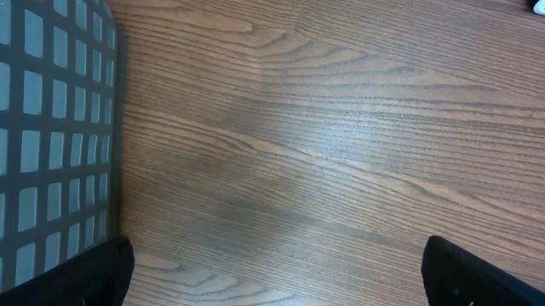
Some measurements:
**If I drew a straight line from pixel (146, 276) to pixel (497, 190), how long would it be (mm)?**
413 mm

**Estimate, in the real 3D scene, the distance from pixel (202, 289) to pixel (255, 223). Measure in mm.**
99 mm

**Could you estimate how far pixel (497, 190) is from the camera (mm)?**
308 mm

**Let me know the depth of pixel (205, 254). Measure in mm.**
316 mm

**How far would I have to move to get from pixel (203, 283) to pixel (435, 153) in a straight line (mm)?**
302 mm

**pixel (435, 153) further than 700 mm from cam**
no

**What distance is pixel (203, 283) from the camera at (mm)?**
317 mm

